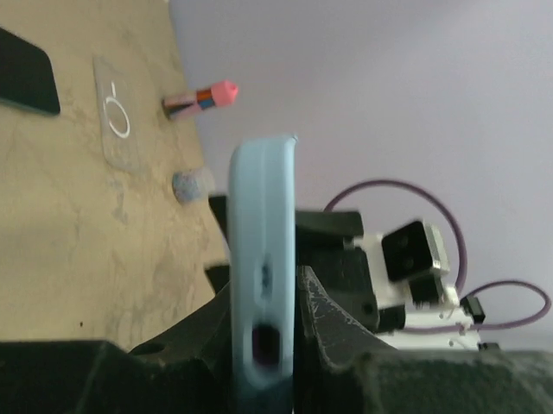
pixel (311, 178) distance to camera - 31.8 in
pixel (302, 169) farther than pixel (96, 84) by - 13.0 in
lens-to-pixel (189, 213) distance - 26.6 in
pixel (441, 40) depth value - 29.5 in
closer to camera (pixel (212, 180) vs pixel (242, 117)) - Pixel (212, 180)
